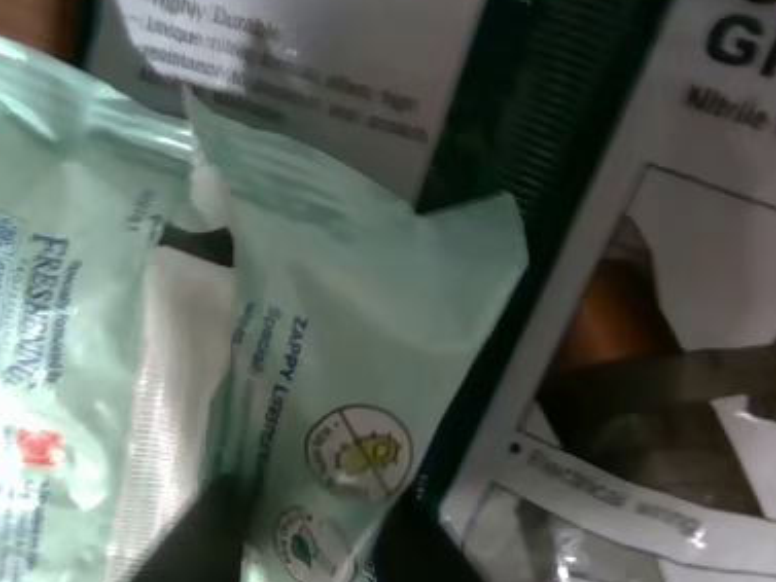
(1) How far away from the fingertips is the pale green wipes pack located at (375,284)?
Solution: Approx. 1.5 inches
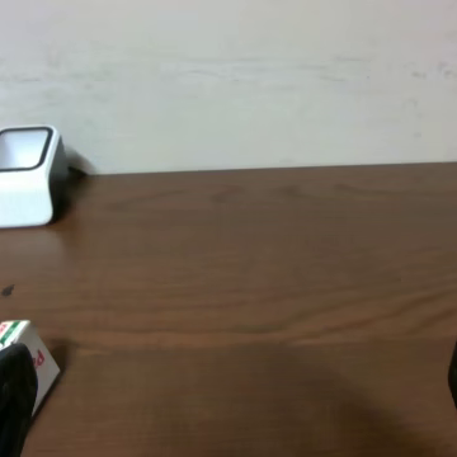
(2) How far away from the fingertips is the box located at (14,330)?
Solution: Approx. 8.9 inches
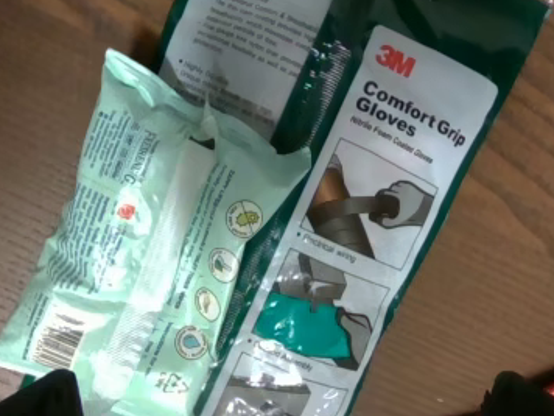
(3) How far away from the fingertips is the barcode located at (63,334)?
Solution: Approx. 4.6 inches
